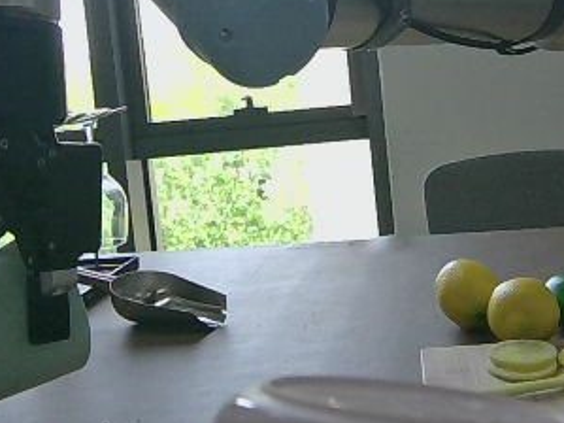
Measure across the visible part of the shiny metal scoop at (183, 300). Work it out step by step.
Actual size ≈ 13.7 cm
Opposite edges: (109, 293), (225, 304)
Apparent size = √((225 - 109)² + (304 - 293)²) = 117 px
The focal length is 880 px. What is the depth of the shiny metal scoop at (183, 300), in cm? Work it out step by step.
Depth = focal length · actual size / apparent size = 880 · 13.7 / 117 = 103.0 cm
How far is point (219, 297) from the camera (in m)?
1.045
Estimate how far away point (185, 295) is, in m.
1.064
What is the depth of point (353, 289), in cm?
110.0
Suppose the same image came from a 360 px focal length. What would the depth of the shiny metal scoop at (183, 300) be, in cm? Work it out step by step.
Depth = focal length · actual size / apparent size = 360 · 13.7 / 117 = 42.2 cm
